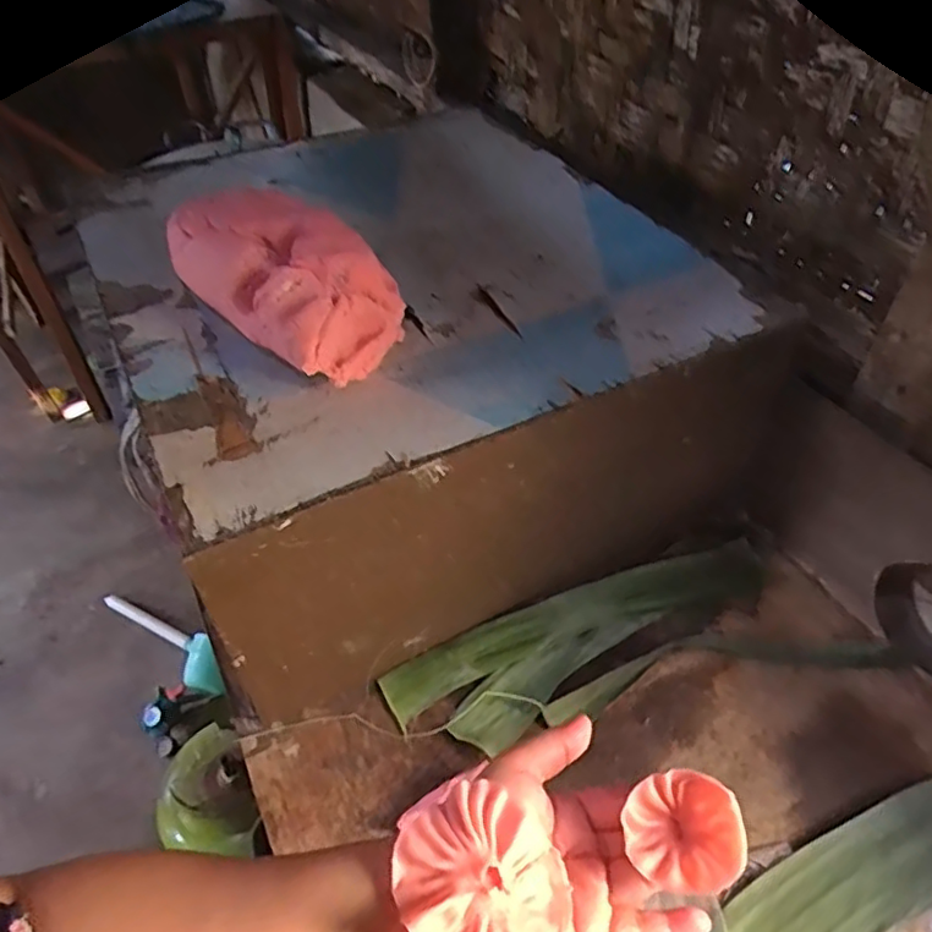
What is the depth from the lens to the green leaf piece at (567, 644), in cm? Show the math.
Edge pixels: (402, 731), (756, 554)
Actual size across the line of sight ~ 36.4 cm
Apparent size = sqrt((756 - 402)**2 + (731 - 554)**2) = 396 px
Focal length ~ 700 px
Depth = focal length * actual size / apparent size = 700 * 36.4 / 396 = 64.3 cm
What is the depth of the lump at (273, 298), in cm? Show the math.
Edge pixels: (187, 201), (381, 363)
Actual size across the line of sight ~ 20.3 cm
Apparent size = sqrt((381 - 187)**2 + (363 - 201)**2) = 253 px
Depth = focal length * actual size / apparent size = 700 * 20.3 / 253 = 56.2 cm
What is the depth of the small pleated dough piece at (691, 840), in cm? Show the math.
Edge pixels: (622, 832), (746, 832)
Actual size across the line of sight ~ 5.6 cm
Apparent size = 746 - 622 = 124 px
Depth = focal length * actual size / apparent size = 700 * 5.6 / 124 = 31.6 cm
